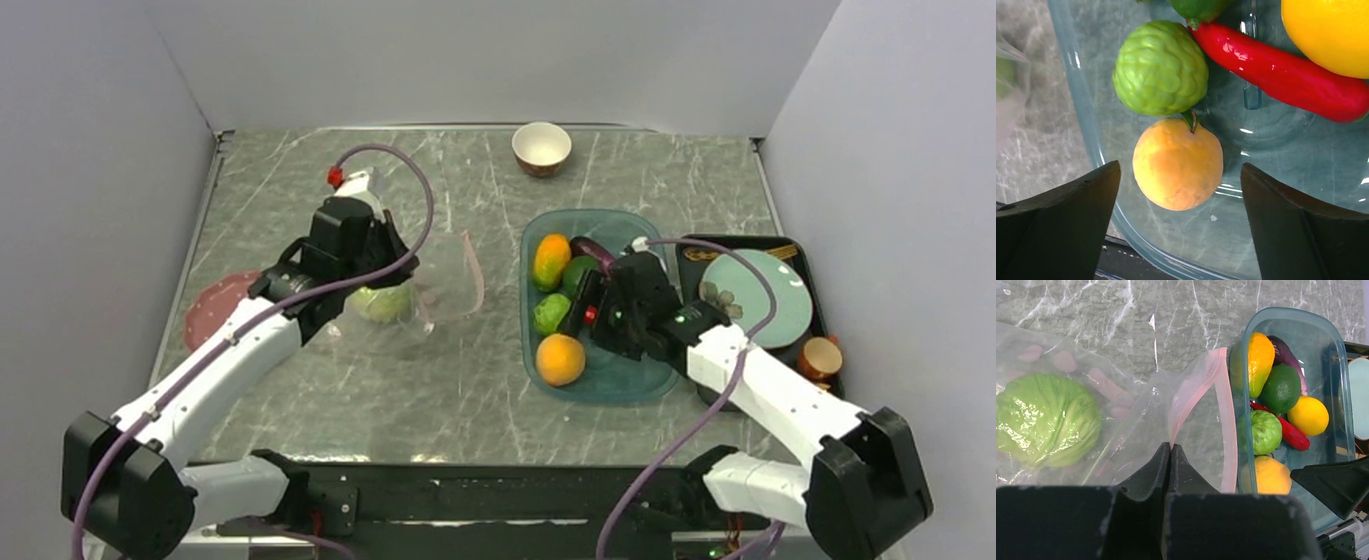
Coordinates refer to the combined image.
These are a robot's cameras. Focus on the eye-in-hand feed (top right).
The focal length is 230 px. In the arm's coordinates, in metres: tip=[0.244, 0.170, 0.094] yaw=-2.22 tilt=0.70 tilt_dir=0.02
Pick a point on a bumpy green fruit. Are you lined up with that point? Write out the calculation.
Bumpy green fruit: at (1161, 67)
Going straight down, the gripper lands at: (1195, 153)
Gap right in the image ≈ -0.022 m
Gap up in the image ≈ 0.061 m
Image right, in the arm's axes = (cos(yaw), sin(yaw)) = (cos(-2.22), sin(-2.22)) = (-0.605, -0.797)
Image up, in the arm's axes = (-sin(yaw), cos(yaw)) = (0.797, -0.605)
Move = gap right × image right + gap up × image up = -0.022 × (-0.605, -0.797) + 0.061 × (0.797, -0.605) = (0.062, -0.019) m
Target = tip + move = (0.244, 0.170) + (0.062, -0.019) = (0.306, 0.151) m
Length of the move = √(0.062² + (-0.019)²) = 0.065 m
Lined up (within 0.02 m)? 0.065 ≥ 0.02, so no
